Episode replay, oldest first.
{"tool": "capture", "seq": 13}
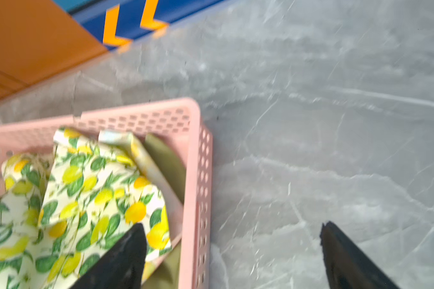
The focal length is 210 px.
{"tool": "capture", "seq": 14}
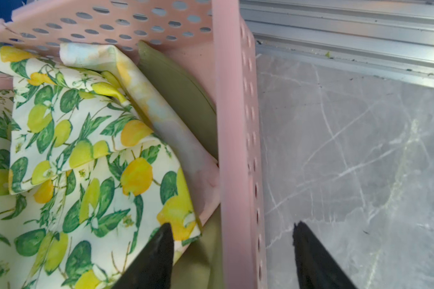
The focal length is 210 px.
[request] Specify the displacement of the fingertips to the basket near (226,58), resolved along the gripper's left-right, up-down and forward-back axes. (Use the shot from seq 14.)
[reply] left: 4 mm / up: 69 mm / forward: 19 mm
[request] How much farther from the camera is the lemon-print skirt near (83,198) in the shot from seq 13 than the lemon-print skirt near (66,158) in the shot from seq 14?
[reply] 93 mm
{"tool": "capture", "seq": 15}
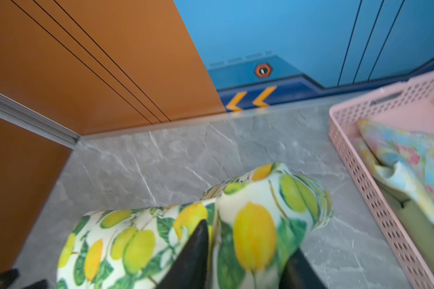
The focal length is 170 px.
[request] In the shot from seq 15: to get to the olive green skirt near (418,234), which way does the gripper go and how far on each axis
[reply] right: 233 mm / down: 130 mm / forward: 88 mm
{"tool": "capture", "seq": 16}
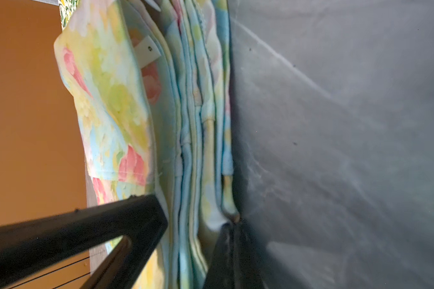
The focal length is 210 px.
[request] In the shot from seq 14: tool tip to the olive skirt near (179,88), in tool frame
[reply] left: 44 mm / up: 30 mm / forward: 94 mm
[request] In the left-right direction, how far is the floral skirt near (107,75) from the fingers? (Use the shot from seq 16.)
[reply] left: 66 mm
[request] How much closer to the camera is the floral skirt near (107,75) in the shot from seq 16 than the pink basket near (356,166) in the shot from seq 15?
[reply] 218 mm
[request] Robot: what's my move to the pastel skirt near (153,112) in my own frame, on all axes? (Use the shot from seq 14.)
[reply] left: 58 mm / up: 21 mm / forward: 72 mm
